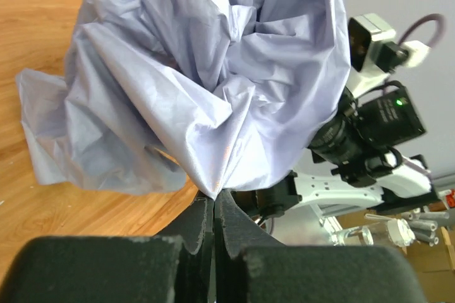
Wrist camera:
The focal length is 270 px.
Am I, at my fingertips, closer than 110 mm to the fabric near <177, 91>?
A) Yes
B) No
A) Yes

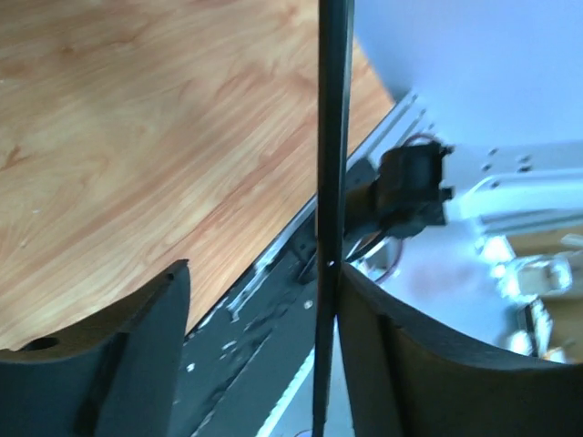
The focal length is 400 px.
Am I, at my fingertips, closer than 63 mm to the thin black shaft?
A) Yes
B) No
B) No

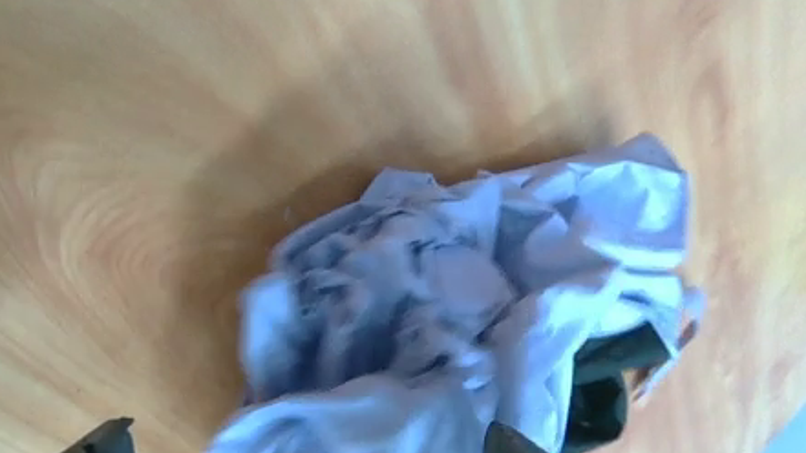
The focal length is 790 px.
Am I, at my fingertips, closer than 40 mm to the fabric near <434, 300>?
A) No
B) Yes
A) No

